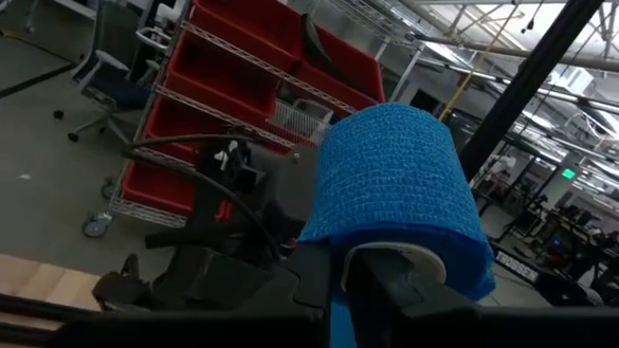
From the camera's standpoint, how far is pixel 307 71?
1.814 meters

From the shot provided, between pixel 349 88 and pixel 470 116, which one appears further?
pixel 470 116

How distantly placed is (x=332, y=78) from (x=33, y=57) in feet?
11.234

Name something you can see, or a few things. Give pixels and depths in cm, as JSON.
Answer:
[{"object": "bandage", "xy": [398, 194], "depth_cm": 9.1}]

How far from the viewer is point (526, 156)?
195.77 inches

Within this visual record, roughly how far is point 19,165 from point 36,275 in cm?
184.1

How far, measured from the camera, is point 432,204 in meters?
0.090

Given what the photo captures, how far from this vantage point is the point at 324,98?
1.972m

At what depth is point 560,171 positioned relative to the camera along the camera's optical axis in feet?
15.780

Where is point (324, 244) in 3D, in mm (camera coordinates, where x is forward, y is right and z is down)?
(86, 4, 18)

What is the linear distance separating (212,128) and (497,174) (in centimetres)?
469.4

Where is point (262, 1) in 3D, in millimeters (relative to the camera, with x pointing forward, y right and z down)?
(1872, -255, -943)

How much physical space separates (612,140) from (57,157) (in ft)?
20.016

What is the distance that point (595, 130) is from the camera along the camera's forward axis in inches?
179.82

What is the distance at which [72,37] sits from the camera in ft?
13.170

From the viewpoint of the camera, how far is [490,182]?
518.7 centimetres

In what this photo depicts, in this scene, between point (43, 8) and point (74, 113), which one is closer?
point (74, 113)

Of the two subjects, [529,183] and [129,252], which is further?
[529,183]
